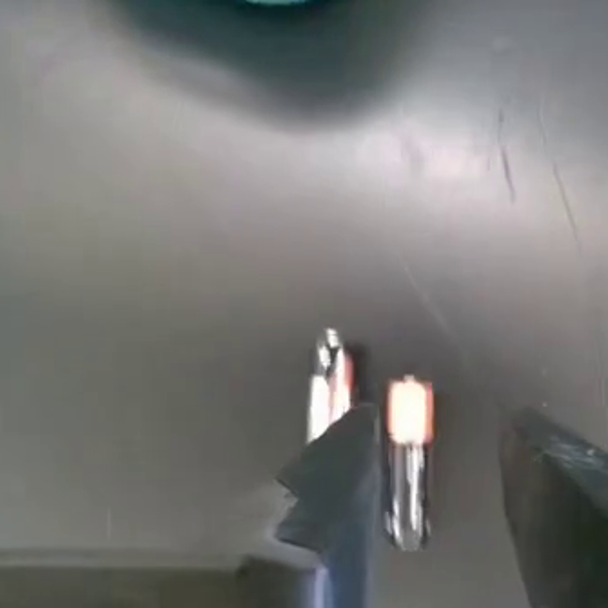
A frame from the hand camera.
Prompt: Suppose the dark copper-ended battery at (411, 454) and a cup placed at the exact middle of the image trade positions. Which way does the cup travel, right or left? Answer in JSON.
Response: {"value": "right"}

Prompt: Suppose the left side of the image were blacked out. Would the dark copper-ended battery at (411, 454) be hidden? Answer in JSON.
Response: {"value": "no"}

